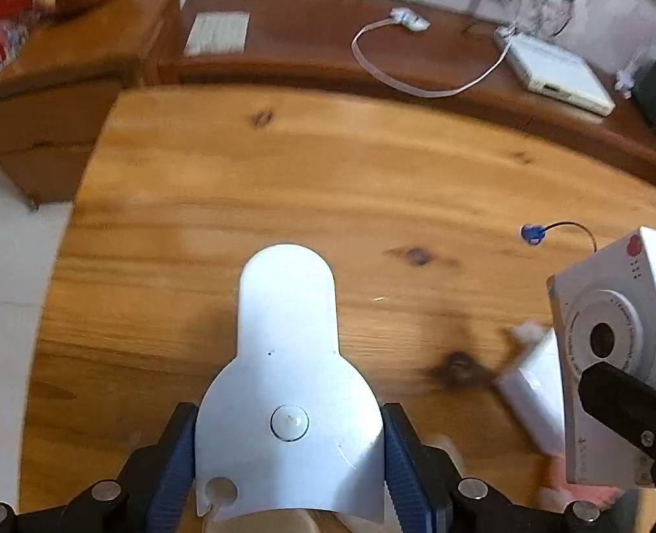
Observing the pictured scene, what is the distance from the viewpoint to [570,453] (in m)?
0.130

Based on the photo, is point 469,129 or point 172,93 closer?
point 172,93

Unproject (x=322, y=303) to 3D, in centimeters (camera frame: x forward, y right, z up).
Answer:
(11.4, -0.2, -1.1)

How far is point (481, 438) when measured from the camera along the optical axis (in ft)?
0.626

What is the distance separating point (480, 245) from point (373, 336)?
9.8 centimetres

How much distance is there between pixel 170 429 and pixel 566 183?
0.336 metres

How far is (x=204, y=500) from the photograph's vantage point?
9.1 centimetres

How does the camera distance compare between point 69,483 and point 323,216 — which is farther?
point 323,216

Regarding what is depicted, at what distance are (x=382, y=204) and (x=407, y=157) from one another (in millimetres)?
47

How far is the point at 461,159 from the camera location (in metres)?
0.276

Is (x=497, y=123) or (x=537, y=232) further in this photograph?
(x=497, y=123)

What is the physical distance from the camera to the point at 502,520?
61 millimetres

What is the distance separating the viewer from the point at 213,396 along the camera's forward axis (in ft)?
0.327

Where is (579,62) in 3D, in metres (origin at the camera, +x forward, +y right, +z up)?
(0.929, 0.777, 0.638)

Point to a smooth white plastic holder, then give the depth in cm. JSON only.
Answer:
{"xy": [288, 388], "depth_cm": 10.3}

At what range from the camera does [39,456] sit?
14.8 cm

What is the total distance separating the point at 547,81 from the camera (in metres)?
0.817

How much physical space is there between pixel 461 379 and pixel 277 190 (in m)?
0.152
